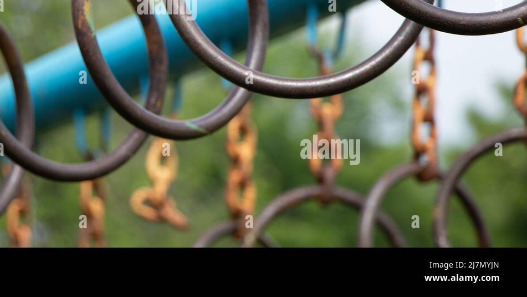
If I'm looking through this camera, how far away is the rusty chain near (x=425, y=107), in m? Reply in plain English.

The z-distance from the camera to the rusty chain near (x=425, y=107) is 1.23 m.

What's the camera-distance offset of the point at (x=295, y=10) beyond the large metal ring near (x=210, y=48), in m? Reply in plain English.

From the camera, the point at (x=295, y=10) is more distant than the large metal ring near (x=210, y=48) by 0.44 m.

What's the z-distance of the point at (x=203, y=0) from the camera, in m? Reply in plain English.

The point at (x=203, y=0) sits 1.30 m from the camera.

How far off is the point at (x=149, y=202) from whoever took this picture, in m? Reply in plain English.

In this image, the depth of the point at (x=149, y=202) is roughly 1.30 m.

If I'm looking through this camera, how far away is the point at (x=231, y=2), in m? Reply in plain English.

The point at (x=231, y=2) is at a depth of 1.28 m.

